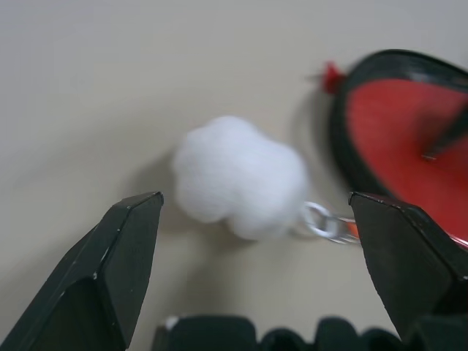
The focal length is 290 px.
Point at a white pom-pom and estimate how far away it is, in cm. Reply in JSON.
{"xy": [244, 178], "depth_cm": 11.8}
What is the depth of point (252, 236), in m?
0.126
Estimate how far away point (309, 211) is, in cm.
15.4
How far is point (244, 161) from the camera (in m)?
0.120
